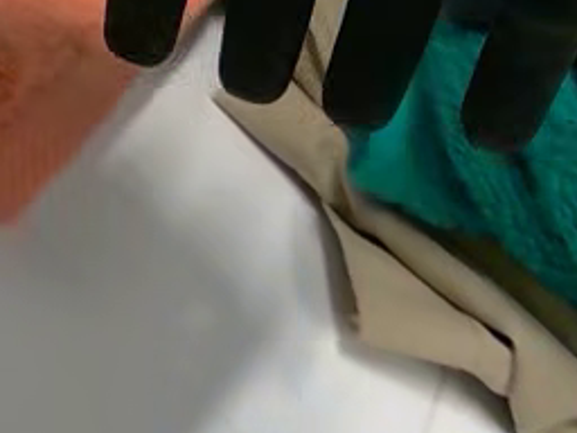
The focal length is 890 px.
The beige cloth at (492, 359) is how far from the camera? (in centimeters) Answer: 23.6
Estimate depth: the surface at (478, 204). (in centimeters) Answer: 22.4
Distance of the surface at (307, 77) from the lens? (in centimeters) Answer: 26.8
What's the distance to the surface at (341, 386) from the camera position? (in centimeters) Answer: 22.0
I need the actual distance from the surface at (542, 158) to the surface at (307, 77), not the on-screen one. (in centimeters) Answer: 8.1
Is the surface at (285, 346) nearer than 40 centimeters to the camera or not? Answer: yep
